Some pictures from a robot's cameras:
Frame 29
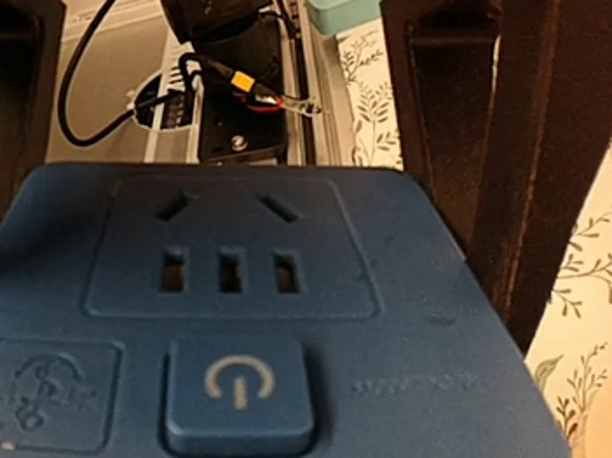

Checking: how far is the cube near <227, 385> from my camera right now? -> 4.8 cm
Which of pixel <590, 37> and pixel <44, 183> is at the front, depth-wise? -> pixel <590, 37>
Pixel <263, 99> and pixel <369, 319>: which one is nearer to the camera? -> pixel <369, 319>
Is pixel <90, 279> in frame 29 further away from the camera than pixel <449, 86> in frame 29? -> nope
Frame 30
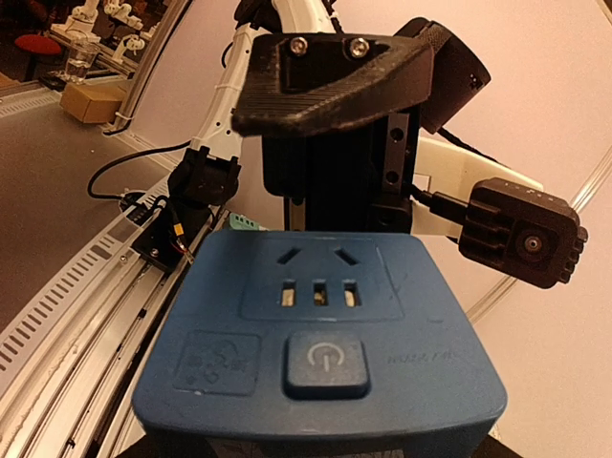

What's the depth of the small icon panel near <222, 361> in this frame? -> 4.7 cm
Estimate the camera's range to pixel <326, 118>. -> 6.2 cm
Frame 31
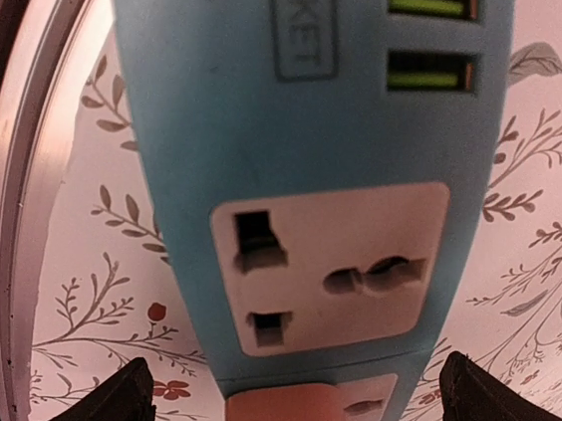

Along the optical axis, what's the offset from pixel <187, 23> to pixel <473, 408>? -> 3.6 cm
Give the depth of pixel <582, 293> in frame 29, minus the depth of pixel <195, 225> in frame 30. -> -15.2 cm
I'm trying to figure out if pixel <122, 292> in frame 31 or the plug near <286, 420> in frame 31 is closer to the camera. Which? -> the plug near <286, 420> in frame 31
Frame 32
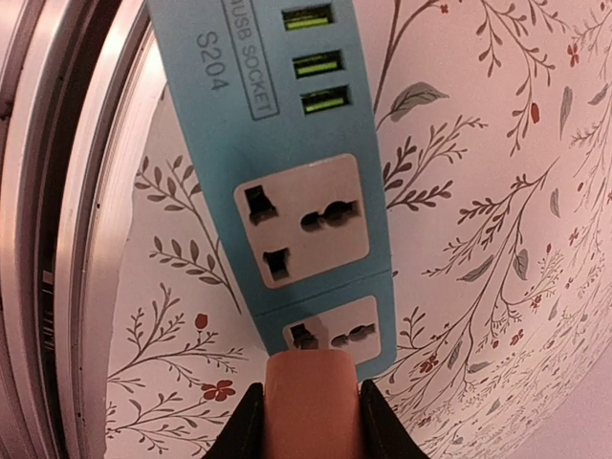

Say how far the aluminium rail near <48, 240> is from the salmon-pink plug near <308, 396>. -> 11.7 cm
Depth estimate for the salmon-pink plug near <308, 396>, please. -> 7.6 cm
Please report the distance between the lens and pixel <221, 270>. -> 12.3 cm
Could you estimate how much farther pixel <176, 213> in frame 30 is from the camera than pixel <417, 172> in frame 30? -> 31.4 cm
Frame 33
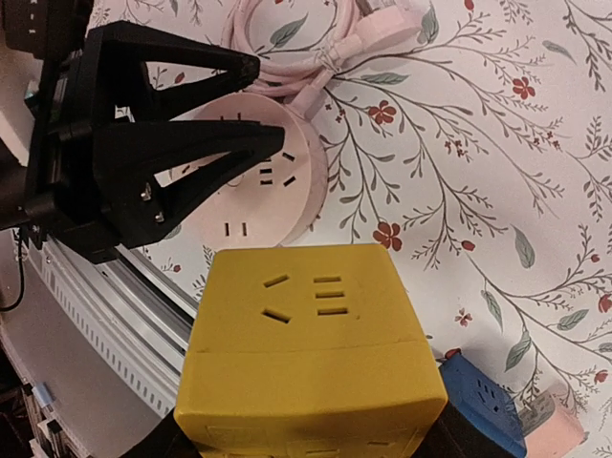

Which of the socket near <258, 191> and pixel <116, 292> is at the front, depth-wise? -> the socket near <258, 191>
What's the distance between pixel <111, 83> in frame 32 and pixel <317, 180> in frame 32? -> 7.7 cm
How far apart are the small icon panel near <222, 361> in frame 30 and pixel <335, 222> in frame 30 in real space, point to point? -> 10.6 cm
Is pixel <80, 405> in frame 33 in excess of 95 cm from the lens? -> nope
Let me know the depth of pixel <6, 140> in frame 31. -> 7.1 cm
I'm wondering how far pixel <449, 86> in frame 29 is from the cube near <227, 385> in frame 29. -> 6.3 cm
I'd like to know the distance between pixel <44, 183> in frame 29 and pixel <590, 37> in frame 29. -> 7.0 cm
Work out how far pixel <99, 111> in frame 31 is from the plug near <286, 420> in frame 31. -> 7.6 cm
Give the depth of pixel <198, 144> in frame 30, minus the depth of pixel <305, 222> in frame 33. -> 21.1 cm
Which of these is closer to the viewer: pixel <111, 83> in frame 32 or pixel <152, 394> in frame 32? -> pixel <111, 83> in frame 32
